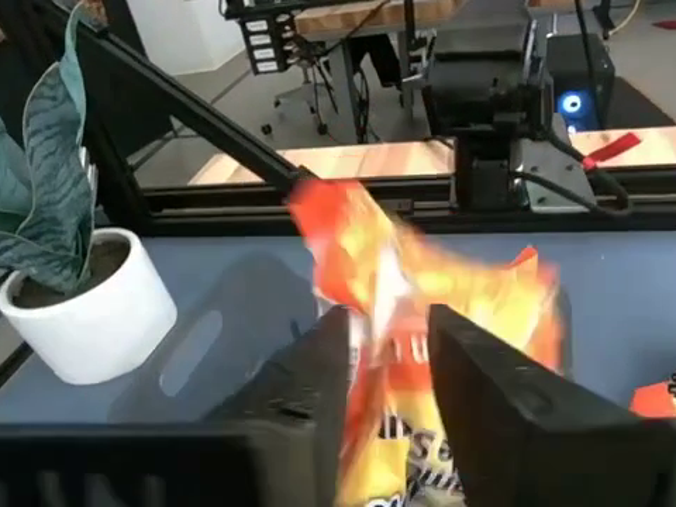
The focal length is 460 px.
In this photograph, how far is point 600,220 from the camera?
360 millimetres

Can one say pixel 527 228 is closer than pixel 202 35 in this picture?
Yes

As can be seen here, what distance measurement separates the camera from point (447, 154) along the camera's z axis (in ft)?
1.666

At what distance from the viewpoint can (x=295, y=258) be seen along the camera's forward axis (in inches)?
16.12

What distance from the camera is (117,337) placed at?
0.325 metres

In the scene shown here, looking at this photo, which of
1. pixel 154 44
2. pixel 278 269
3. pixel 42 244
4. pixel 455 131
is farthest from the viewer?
pixel 154 44

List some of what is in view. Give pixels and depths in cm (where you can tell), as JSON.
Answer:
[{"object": "orange-red Maruchan packet", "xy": [379, 302]}, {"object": "white pot", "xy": [92, 317], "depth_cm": 30.9}]

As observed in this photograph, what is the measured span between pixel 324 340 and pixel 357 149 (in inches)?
19.29

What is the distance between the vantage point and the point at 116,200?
0.460 meters

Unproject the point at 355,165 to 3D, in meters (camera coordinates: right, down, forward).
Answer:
(0.020, -0.099, 0.517)

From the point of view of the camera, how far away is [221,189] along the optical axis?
0.507 metres

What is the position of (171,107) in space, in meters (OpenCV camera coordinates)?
(-0.137, -0.120, 0.381)

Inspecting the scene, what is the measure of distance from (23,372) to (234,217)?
212 mm

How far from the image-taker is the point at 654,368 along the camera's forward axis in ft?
0.850

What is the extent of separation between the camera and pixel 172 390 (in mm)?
316

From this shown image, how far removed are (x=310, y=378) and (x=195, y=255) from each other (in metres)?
0.396

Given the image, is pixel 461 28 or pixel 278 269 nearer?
pixel 461 28

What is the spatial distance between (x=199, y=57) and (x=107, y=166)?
12.604ft
